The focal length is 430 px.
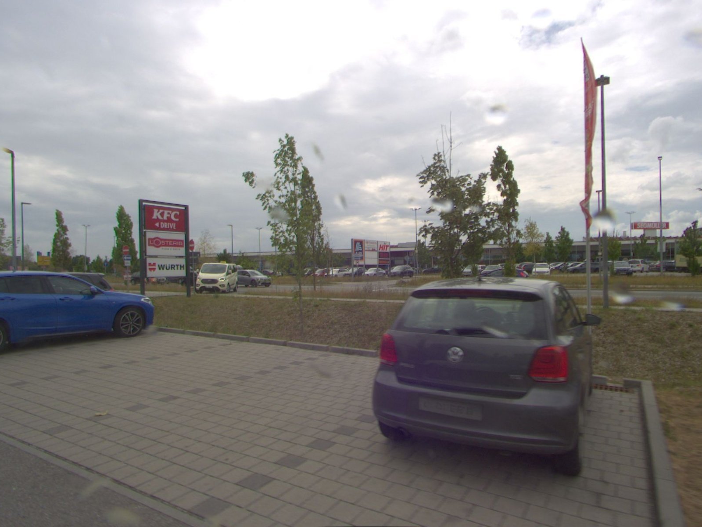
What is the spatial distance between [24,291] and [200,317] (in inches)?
372

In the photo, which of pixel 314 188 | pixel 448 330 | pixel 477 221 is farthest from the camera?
pixel 314 188

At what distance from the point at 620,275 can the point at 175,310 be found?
38835mm

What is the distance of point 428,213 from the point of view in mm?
11839

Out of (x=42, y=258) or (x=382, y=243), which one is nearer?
(x=382, y=243)

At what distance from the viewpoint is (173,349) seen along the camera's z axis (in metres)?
8.65

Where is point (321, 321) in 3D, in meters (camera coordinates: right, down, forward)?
(-1.11, 2.15, 16.55)

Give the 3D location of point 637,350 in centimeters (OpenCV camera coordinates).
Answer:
(770, 223, 1119)

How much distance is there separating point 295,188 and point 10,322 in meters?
8.25

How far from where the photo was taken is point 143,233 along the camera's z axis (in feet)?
65.2

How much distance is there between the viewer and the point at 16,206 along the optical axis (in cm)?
1754

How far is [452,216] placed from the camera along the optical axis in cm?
973

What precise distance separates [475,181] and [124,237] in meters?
33.8

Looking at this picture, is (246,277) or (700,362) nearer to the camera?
(700,362)

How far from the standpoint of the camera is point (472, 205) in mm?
10514

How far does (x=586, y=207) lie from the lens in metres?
9.29

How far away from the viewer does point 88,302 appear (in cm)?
960

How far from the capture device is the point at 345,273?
5839 centimetres

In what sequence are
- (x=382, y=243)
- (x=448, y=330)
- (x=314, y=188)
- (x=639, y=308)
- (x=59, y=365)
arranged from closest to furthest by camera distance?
(x=448, y=330)
(x=59, y=365)
(x=639, y=308)
(x=314, y=188)
(x=382, y=243)

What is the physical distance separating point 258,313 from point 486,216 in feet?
36.7

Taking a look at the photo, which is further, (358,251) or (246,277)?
(358,251)

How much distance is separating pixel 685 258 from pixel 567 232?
15.6 metres

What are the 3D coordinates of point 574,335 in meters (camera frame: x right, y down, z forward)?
(1.80, 0.56, 3.39)
